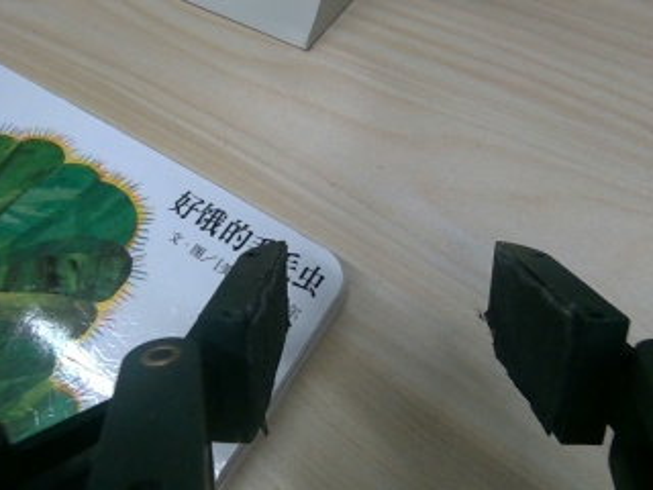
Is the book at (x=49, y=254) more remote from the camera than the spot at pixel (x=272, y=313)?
Yes.

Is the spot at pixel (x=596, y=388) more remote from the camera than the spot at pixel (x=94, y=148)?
No.

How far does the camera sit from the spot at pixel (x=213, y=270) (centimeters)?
12.5

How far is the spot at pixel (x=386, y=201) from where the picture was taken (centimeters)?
14.1

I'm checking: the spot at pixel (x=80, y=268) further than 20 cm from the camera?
No.

